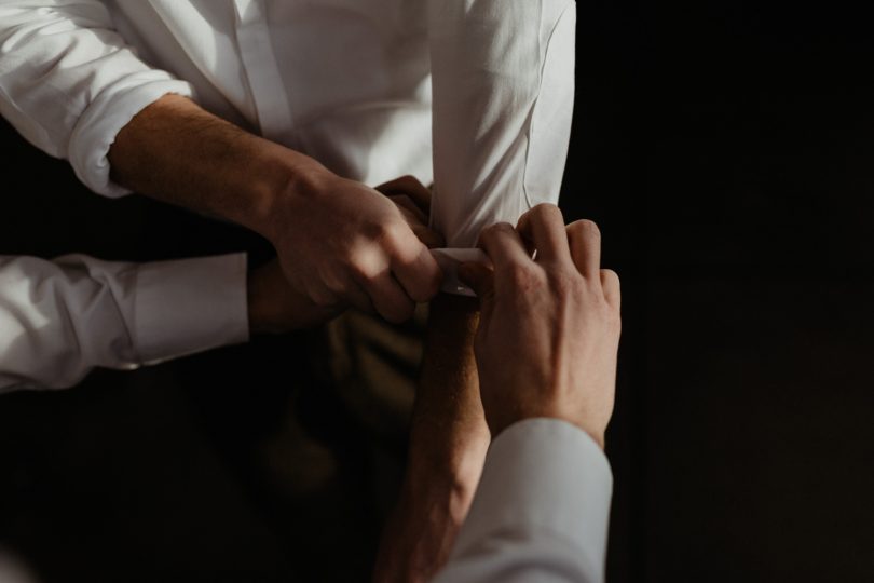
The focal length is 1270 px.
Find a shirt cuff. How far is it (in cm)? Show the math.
Position in the image: (543, 488)
Opposite edges: (477, 491), (612, 485)
Span in the image = sqrt((612 - 477)^2 + (491 - 485)^2) = 135 px
Actual span: about 8.5 cm
Distance = focal length * actual span / span in the image = 1270 * 8.5 / 135 = 80.0 cm
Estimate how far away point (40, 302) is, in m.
1.046
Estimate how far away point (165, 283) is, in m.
1.082
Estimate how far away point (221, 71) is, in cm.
106.7
